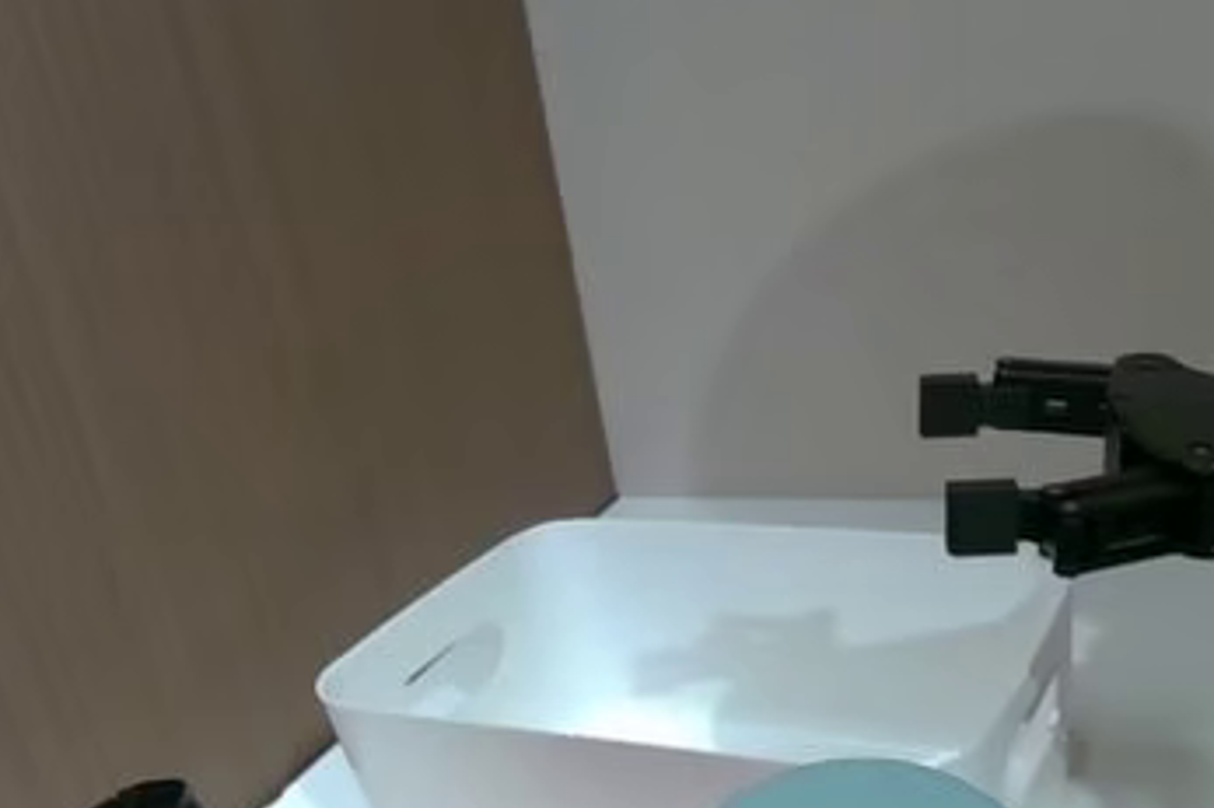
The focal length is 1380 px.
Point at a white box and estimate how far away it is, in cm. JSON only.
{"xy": [607, 673], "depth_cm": 74.3}
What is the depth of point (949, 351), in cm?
94.7
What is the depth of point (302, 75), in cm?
74.0
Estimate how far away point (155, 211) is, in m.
0.647
